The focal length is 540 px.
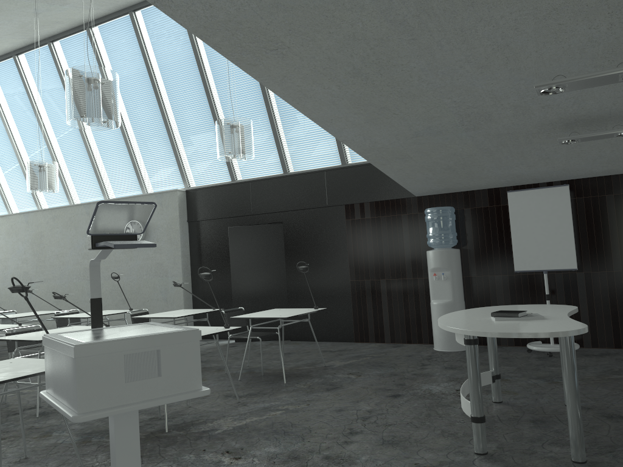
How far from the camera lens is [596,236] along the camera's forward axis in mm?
6241

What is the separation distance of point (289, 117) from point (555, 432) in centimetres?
574

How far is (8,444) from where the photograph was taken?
3908 millimetres

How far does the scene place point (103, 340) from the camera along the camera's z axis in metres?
2.09

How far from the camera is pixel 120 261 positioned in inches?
380

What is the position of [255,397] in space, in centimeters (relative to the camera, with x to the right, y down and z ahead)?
(-51, 148, 485)

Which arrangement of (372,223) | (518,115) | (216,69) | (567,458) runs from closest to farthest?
(567,458) → (518,115) → (372,223) → (216,69)

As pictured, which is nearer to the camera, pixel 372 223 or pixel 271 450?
pixel 271 450

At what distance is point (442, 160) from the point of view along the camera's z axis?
228 inches

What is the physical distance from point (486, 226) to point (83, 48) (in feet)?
23.8

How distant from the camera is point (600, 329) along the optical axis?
622 centimetres

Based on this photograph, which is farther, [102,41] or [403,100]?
[102,41]

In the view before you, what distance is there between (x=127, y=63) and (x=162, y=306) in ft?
13.5

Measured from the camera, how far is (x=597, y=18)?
323 cm

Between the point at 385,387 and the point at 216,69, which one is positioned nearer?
the point at 385,387

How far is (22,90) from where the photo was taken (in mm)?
10192

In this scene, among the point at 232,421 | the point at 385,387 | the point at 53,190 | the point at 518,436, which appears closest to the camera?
the point at 518,436

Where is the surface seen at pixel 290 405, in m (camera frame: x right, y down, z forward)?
(-0.18, 1.44, 4.52)

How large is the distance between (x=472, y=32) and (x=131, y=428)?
9.74 feet

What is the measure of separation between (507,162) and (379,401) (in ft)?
9.72

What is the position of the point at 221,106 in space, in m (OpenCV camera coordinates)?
(-1.41, -1.97, 8.39)

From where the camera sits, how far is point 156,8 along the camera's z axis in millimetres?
8405

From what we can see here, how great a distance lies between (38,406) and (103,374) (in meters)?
3.12
